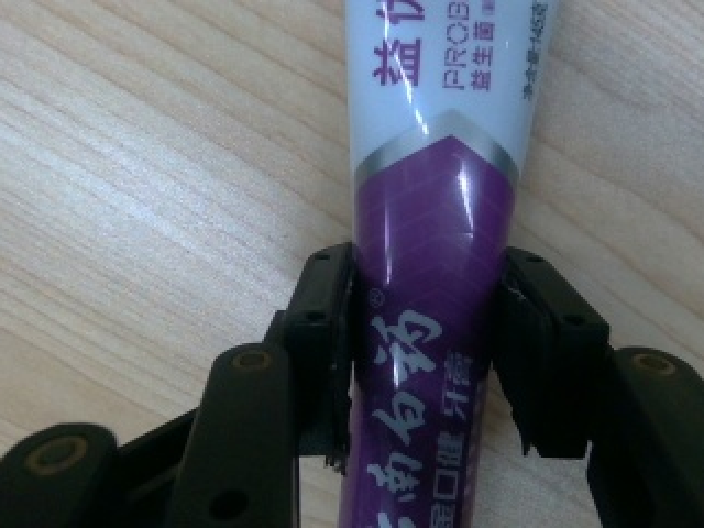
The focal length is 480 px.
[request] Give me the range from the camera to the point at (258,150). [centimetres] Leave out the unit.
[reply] 10.5
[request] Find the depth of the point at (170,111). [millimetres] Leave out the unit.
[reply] 104
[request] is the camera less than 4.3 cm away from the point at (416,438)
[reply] no
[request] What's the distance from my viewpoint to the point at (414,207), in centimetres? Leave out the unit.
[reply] 7.5
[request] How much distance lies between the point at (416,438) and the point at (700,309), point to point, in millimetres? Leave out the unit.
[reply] 77
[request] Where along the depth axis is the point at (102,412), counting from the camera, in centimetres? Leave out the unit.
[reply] 12.1
